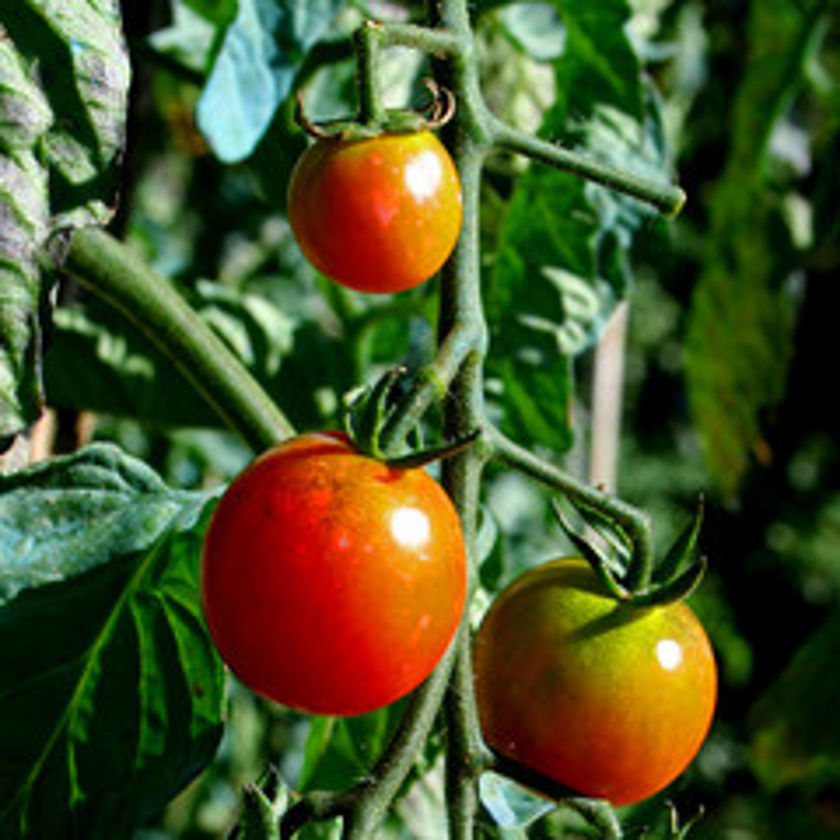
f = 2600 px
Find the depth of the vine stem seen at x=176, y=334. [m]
About 0.289 metres.
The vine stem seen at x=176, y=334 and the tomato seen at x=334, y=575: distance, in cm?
Roughly 4.9 centimetres.
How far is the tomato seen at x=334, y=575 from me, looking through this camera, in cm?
Around 25.3 centimetres.
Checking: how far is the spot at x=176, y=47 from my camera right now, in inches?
Its depth is about 14.6 inches.
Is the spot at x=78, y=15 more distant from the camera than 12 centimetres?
yes
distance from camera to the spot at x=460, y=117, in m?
About 0.273 metres.
